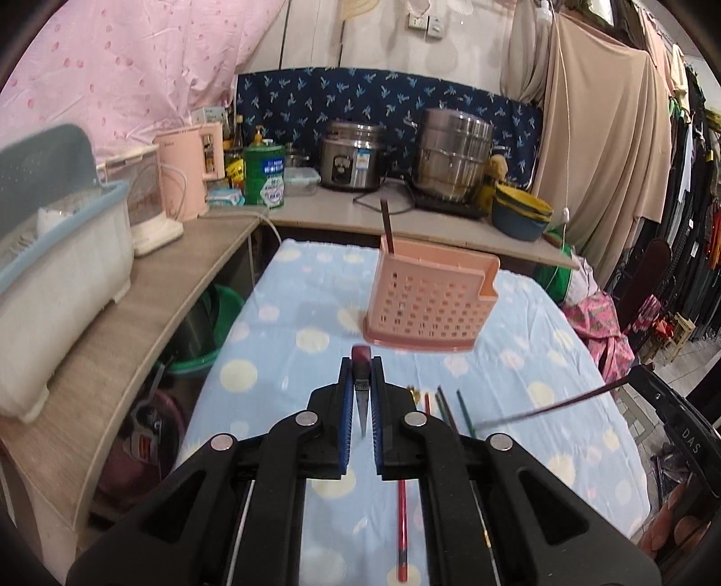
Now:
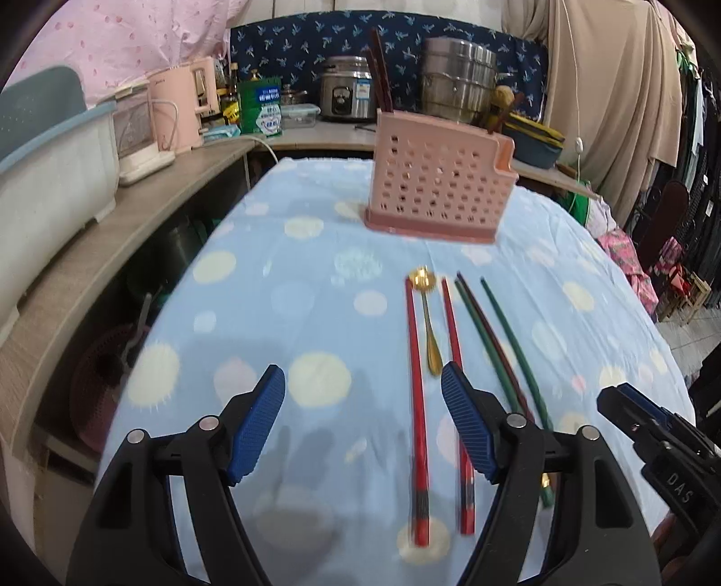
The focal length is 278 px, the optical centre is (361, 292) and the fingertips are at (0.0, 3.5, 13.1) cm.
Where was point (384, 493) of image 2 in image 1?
[379, 552]
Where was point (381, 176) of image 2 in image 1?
[381, 303]
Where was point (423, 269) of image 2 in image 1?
[411, 389]
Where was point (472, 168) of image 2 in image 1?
[458, 297]
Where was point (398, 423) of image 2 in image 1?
[388, 507]
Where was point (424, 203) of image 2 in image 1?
[415, 325]
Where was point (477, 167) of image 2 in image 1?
[463, 296]
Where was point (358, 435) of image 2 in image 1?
[361, 515]
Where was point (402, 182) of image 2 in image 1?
[398, 309]
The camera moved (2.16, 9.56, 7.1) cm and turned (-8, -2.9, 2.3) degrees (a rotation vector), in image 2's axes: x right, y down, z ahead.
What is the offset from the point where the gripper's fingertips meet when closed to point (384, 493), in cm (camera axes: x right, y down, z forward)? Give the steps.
Match in image 1: (379, 552)
Lens distortion: too large to triangulate
Depth ≈ 13.8 cm
Right of the camera ≈ 1.4 cm
Down from the camera ≈ 12.4 cm
Offset = (right, down, depth) - fingertips = (1.4, 12.4, 13.8) - (0.0, 3.5, 13.1) = (1.4, 8.9, 0.7) cm
Between the fingers? no
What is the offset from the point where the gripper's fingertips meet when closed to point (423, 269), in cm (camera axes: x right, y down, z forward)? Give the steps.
Match in image 1: (411, 389)
Lens distortion: too large to triangulate
Depth ≈ 27.3 cm
Right of the camera = (x - centre x) · depth / focal length = (423 - 361) · 27.3 / 278 = 6.1 cm
Down from the camera = (y - centre y) · depth / focal length = (269 - 292) · 27.3 / 278 = -2.3 cm
Offset = (right, down, depth) - fingertips = (6.1, -2.3, 27.3) - (0.0, 3.5, 13.1) = (6.1, -5.8, 14.2) cm
Between the fingers? no
